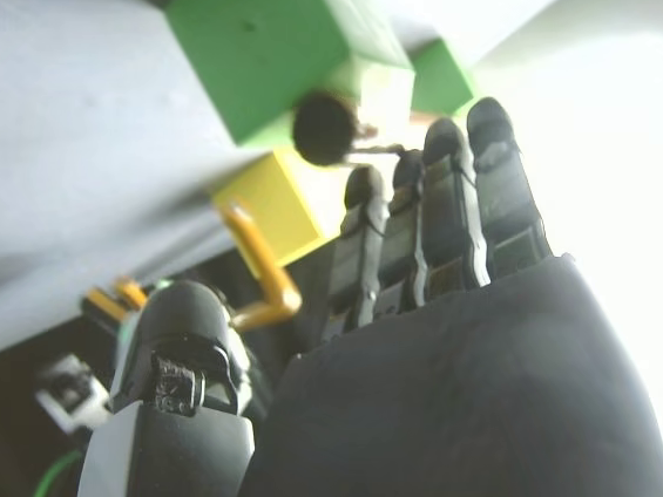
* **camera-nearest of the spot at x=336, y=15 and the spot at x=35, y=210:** the spot at x=336, y=15
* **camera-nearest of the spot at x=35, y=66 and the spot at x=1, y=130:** the spot at x=35, y=66
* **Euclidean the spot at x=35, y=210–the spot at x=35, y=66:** 6.1in
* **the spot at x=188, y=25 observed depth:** 5.9in
